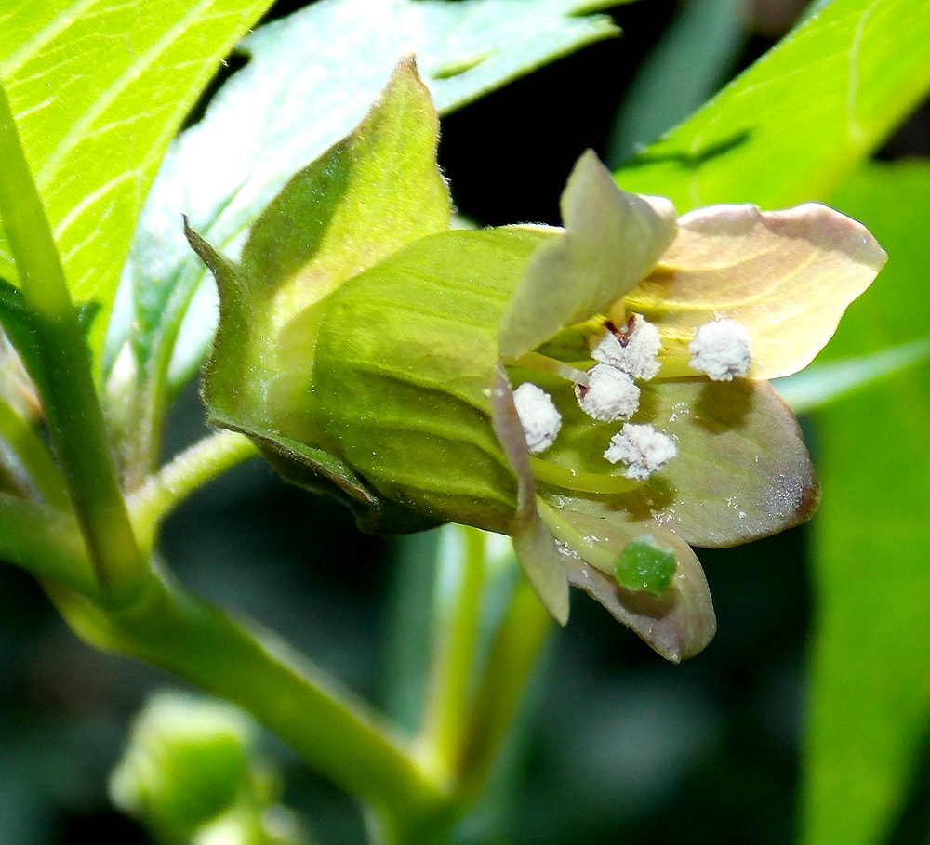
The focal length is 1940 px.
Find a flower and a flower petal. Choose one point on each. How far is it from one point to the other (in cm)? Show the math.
Flower: pixel (537, 364), depth ≈ 8.8 cm
Flower petal: pixel (760, 279), depth ≈ 9.1 cm
Offset in the image plane ≈ 1.1 cm
Depth offset = 9.1 − 8.8 = 0.3 cm
Straight-line distance = √(offset in the image plane² + depth offset²) = √(1.1² + 0.3²) = 1.1 cm
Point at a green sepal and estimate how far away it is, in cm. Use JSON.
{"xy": [300, 284], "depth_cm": 8.9}
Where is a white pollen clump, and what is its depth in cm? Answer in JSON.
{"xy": [537, 416], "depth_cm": 8.6}
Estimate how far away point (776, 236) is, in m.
0.090
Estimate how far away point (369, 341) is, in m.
0.086
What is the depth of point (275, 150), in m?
0.101
